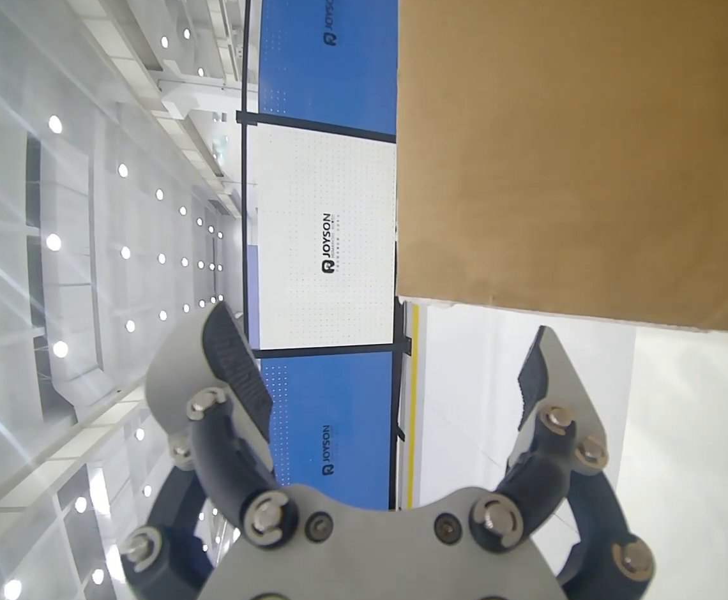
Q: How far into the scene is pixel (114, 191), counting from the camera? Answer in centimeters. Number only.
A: 1005.3
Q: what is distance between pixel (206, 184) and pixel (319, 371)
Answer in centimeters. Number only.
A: 1341.7
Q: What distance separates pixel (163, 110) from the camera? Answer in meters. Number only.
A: 10.771
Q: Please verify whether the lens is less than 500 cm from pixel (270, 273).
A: Yes.
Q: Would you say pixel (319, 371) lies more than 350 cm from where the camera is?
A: No.
